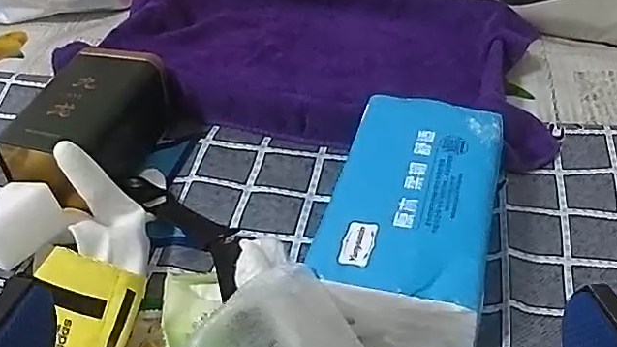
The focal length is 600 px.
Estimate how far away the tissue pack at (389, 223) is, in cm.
30.9
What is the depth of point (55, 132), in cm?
36.6
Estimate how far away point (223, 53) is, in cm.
53.9
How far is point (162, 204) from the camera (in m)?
0.386
